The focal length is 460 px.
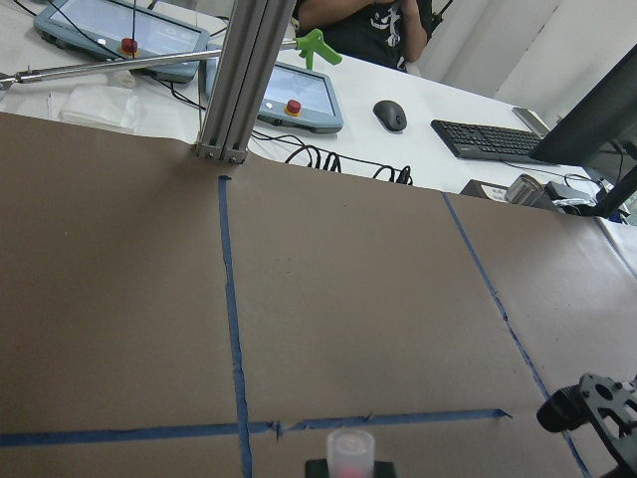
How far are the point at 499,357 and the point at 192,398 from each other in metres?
0.39

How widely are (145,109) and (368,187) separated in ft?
1.40

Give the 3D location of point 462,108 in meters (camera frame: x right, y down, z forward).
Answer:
(0.432, -0.403, 1.396)

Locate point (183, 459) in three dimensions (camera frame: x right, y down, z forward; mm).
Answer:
(-111, 180, 381)

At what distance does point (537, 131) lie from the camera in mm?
1487

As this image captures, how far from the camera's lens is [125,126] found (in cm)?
76.9

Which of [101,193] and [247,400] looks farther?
[101,193]

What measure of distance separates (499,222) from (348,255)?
35.3 cm

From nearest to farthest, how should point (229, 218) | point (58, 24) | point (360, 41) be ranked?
point (229, 218)
point (58, 24)
point (360, 41)

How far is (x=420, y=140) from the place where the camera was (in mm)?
1154

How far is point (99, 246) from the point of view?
0.49 meters

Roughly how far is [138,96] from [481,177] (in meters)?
0.79

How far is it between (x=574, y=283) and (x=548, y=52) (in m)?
1.71

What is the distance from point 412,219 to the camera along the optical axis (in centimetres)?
73.4

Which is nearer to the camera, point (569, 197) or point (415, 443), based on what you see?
point (415, 443)

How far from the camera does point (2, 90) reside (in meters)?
0.72

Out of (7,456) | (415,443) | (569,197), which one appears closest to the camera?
(7,456)

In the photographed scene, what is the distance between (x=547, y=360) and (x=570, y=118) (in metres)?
0.54

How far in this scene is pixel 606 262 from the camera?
879mm

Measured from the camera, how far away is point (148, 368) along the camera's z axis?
42.1 centimetres

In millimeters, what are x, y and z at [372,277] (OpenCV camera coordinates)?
(71, 47, 612)

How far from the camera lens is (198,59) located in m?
0.91

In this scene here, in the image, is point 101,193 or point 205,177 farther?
point 205,177
